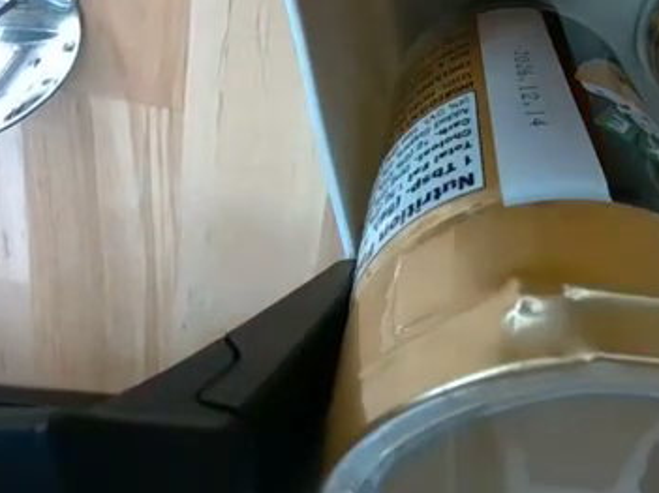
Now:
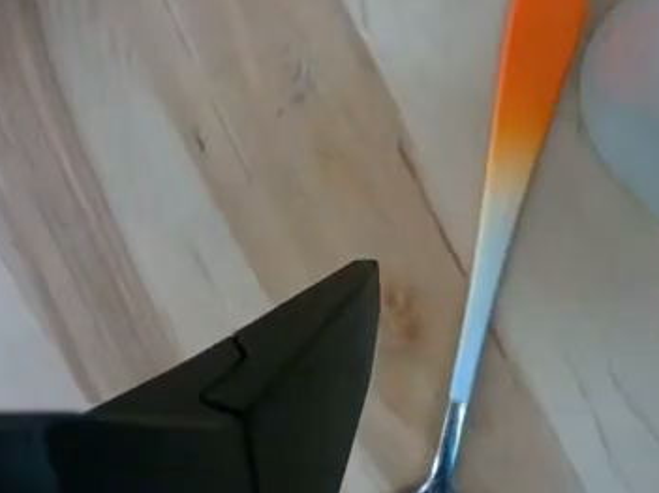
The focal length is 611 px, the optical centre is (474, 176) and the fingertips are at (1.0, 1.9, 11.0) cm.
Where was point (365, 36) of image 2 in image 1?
out of view
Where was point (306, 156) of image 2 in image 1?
out of view
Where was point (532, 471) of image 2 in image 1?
[155, 29]
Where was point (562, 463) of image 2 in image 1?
[182, 41]
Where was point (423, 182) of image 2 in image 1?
out of view
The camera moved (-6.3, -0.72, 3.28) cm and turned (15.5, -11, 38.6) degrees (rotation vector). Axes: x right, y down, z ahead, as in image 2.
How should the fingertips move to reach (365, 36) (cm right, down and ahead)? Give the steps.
Match in image 1: out of view, so can't triangulate
Estimated depth ~ 12.4 cm
Right of the camera = (x - centre x) * depth / focal length = (365 - 474) * 12.4 / 611 = -2.2 cm
Down from the camera = (y - centre y) * depth / focal length = (36 - 176) * 12.4 / 611 = -2.8 cm
From the fingertips = (right, down, depth) - fingertips = (-2.2, -2.8, 12.4) - (1.0, 1.9, 11.0) = (-3.2, -4.7, 1.4) cm
Between the fingers? no
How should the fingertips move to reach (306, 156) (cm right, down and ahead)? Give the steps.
Match in image 1: out of view, so can't triangulate
Estimated depth ~ 12.6 cm
Right of the camera = (x - centre x) * depth / focal length = (306 - 474) * 12.6 / 611 = -3.5 cm
Down from the camera = (y - centre y) * depth / focal length = (156 - 176) * 12.6 / 611 = -0.4 cm
From the fingertips = (right, down, depth) - fingertips = (-3.5, -0.4, 12.6) - (1.0, 1.9, 11.0) = (-4.5, -2.3, 1.6) cm
Between the fingers? no
